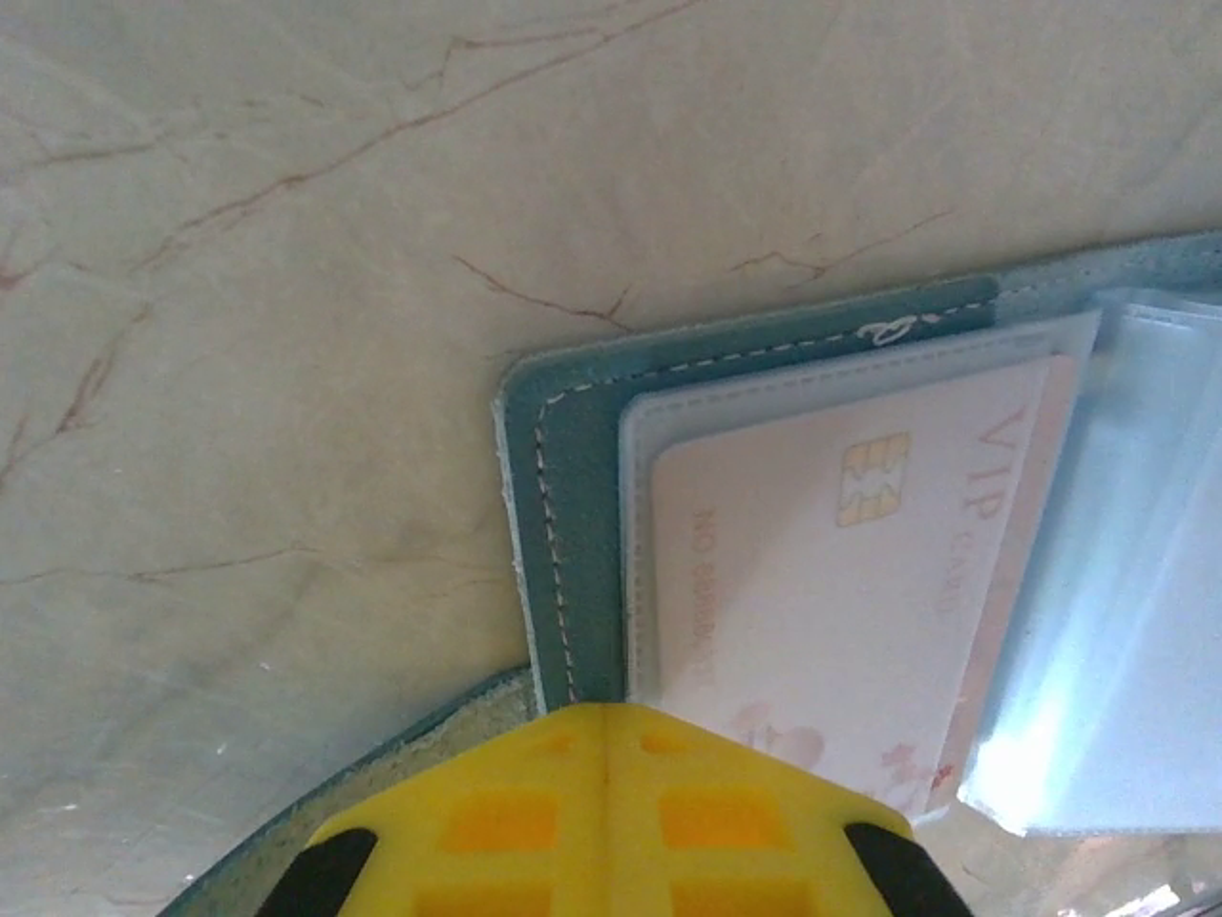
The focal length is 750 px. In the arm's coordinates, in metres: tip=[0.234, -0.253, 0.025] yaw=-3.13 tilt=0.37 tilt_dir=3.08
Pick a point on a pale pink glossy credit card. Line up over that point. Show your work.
Pale pink glossy credit card: pixel (841, 574)
Where the gripper would land: (583, 698)
Offset right in the image ≈ 0.032 m
Offset up in the image ≈ 0.018 m
Image right, in the arm's axes = (cos(yaw), sin(yaw)) = (cos(-3.13), sin(-3.13)) = (-1.000, -0.012)
Image up, in the arm's axes = (-sin(yaw), cos(yaw)) = (0.012, -1.000)
Move = offset right × image right + offset up × image up = 0.032 × (-1.000, -0.012) + 0.018 × (0.012, -1.000) = (-0.032, -0.018) m
Target = tip + move = (0.234, -0.253) + (-0.032, -0.018) = (0.202, -0.271) m
Distance to move = √((-0.032)² + (-0.018)²) = 0.037 m
Lined up to begin with (within 0.02 m)? 0.037 ≥ 0.02, so no
